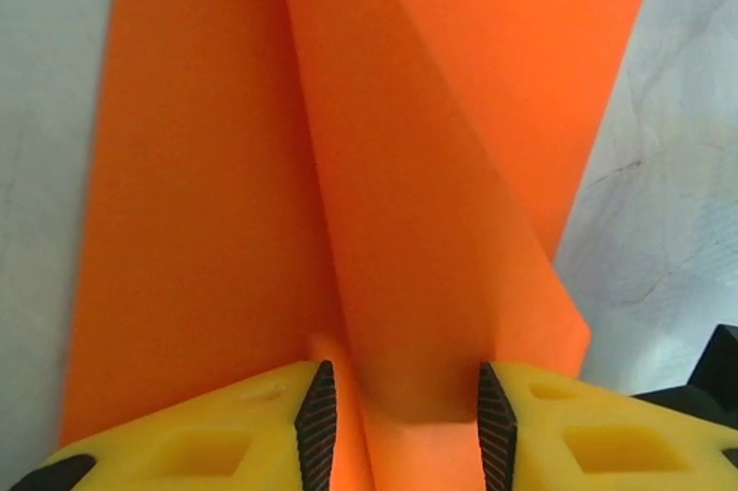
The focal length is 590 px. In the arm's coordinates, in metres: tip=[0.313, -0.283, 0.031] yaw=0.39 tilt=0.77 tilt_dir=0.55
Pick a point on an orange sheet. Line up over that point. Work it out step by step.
Orange sheet: pixel (360, 70)
Going straight down, the gripper lands at: (375, 369)
Gap right in the image ≈ -0.001 m
Gap up in the image ≈ 0.050 m
Image right, in the arm's axes = (cos(yaw), sin(yaw)) = (cos(0.39), sin(0.39)) = (0.925, 0.380)
Image up, in the arm's axes = (-sin(yaw), cos(yaw)) = (-0.380, 0.925)
Move = gap right × image right + gap up × image up = -0.001 × (0.925, 0.380) + 0.050 × (-0.380, 0.925) = (-0.020, 0.046) m
New position = tip + move = (0.313, -0.283) + (-0.020, 0.046) = (0.293, -0.237) m
Distance to move = √((-0.020)² + 0.046²) = 0.050 m
Lined up to begin with (within 0.02 m)? 0.050 ≥ 0.02, so no
